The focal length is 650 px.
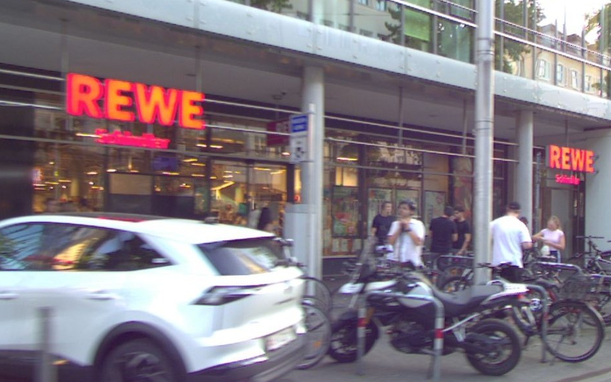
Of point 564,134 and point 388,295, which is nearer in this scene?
point 388,295

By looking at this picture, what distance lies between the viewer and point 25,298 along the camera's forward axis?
17.6 ft

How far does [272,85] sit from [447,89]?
11.8 feet

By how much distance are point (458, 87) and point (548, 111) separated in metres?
3.91

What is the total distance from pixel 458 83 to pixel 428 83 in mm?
741

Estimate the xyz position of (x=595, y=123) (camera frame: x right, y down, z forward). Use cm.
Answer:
(801, -180, 1750)

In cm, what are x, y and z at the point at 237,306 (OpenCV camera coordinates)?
(-51, 84, 489)

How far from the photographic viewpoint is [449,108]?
1508cm

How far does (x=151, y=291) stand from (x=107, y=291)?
0.40m

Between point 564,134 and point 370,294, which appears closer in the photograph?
point 370,294

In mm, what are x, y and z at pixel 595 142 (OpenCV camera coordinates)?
(8050, -1302, 17561)

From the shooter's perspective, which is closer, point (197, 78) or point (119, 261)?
point (119, 261)

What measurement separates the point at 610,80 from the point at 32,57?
46.0 ft

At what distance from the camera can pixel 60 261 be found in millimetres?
5439

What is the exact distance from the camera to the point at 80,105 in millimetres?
9066

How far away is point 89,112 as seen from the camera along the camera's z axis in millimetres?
9133

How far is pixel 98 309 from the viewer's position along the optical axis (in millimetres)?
5090

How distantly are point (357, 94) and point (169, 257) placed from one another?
30.0 feet

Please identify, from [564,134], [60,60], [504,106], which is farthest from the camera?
[564,134]

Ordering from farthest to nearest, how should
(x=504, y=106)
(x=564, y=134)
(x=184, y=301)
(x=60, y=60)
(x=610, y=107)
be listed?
(x=564, y=134) > (x=610, y=107) > (x=504, y=106) > (x=60, y=60) > (x=184, y=301)

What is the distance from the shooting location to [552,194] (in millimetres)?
21079

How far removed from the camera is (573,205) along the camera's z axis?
26799mm

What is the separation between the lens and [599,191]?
57.1 feet
